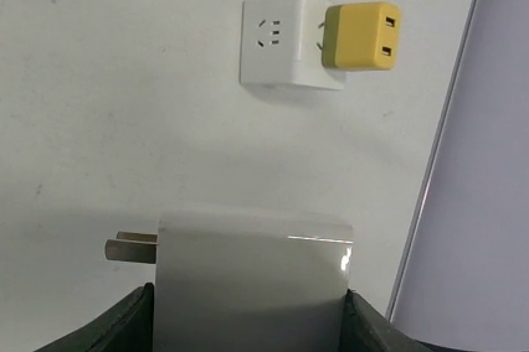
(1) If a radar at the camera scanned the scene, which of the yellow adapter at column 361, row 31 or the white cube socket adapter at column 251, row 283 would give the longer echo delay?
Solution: The yellow adapter
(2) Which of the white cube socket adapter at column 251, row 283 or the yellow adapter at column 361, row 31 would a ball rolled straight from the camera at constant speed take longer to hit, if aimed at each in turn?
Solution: The yellow adapter
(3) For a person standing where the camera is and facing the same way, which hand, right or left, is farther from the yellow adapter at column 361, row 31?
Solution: Left
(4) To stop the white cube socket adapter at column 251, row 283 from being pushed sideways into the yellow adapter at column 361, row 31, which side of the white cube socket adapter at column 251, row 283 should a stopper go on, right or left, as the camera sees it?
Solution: Right
